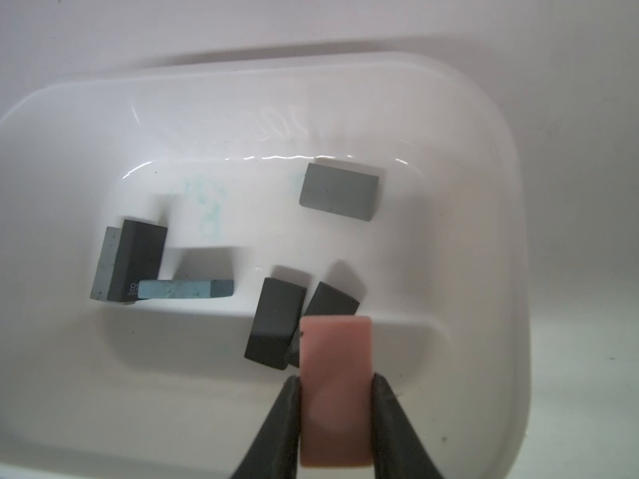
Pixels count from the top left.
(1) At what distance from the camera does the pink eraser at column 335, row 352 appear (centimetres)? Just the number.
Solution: 8.8
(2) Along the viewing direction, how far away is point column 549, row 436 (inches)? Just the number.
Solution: 5.4
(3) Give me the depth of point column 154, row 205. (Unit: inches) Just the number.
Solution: 7.4
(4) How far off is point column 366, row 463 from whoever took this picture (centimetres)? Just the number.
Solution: 8.3
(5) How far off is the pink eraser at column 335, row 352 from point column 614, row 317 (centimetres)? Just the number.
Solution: 16.2
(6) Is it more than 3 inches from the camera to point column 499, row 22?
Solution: Yes.
